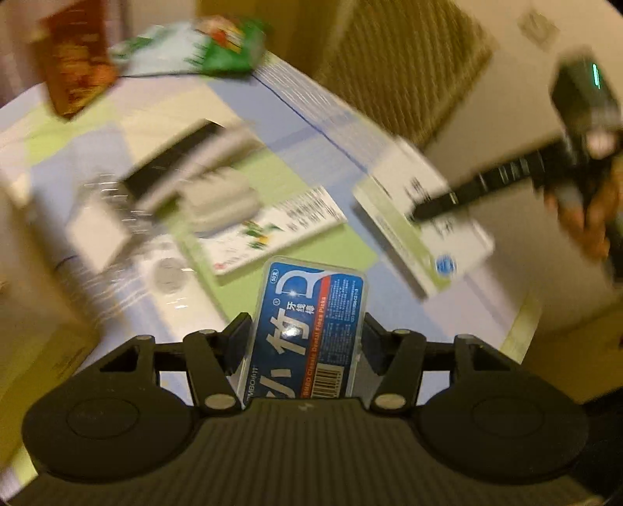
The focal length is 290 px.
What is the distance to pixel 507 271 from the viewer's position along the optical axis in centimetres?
30.2

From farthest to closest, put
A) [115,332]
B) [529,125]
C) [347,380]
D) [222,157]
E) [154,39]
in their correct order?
1. [529,125]
2. [154,39]
3. [222,157]
4. [115,332]
5. [347,380]

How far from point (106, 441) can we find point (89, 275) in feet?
0.739

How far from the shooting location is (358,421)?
0.054 meters

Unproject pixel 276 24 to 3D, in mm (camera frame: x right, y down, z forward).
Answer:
(-84, -636, 641)

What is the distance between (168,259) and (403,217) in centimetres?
19.6

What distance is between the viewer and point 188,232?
24.6 cm

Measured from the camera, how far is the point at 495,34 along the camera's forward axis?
44.8cm

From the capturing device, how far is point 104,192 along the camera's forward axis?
186 mm

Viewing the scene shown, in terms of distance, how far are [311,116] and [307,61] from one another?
67.7cm

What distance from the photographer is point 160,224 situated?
23.6cm

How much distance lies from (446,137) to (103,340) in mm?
911

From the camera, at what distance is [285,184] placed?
0.967 feet

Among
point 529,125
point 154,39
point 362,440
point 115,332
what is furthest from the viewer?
point 529,125

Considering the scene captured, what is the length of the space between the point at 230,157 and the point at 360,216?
6.02 inches

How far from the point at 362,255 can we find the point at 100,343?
245 mm

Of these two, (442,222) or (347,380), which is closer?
(347,380)

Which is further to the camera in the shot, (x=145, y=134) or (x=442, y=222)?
(x=145, y=134)

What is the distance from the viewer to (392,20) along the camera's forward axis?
58.4 centimetres

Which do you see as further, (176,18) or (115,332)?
(176,18)

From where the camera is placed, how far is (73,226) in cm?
20.3

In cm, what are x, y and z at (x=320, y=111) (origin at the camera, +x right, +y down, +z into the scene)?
(2.0, -19.1, 37.2)

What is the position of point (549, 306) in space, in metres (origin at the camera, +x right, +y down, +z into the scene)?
(0.763, 0.182, 0.654)
